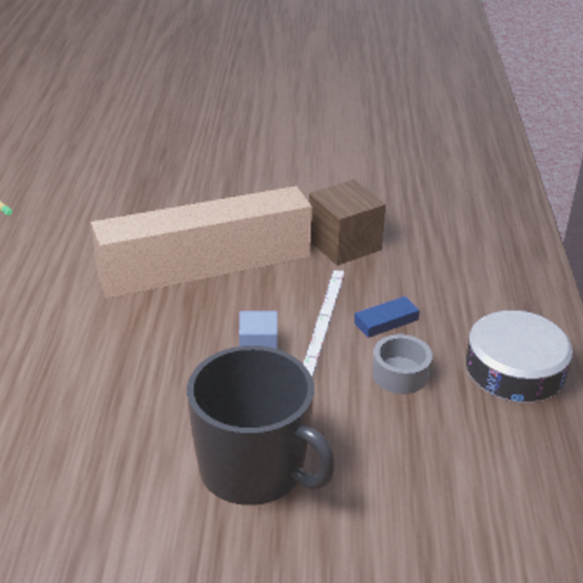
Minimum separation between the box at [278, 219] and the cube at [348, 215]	10mm
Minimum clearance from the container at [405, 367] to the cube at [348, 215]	137mm
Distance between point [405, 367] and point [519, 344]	96mm
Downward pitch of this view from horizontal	37°
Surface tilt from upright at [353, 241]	0°
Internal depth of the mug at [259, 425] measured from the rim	75mm
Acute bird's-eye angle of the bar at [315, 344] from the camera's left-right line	77°
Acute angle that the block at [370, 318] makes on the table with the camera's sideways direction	29°
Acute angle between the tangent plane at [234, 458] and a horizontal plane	87°
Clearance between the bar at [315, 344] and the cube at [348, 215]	17mm
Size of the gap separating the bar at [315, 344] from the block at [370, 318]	21mm
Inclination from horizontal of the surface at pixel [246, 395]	86°
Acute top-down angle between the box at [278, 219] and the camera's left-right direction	21°
